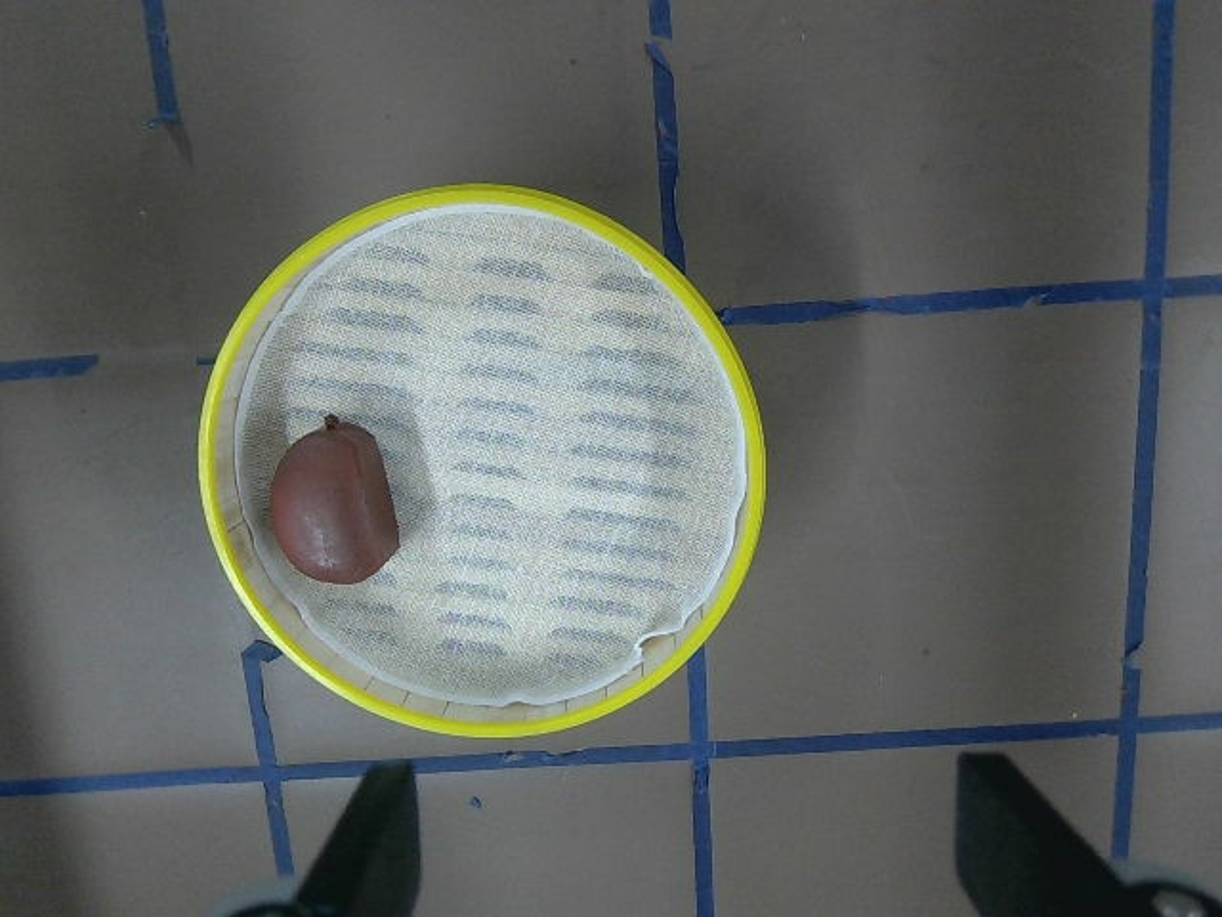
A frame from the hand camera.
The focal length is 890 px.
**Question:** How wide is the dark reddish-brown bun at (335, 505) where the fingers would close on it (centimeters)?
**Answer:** 4.6

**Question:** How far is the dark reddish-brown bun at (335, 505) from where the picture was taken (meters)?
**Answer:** 0.349

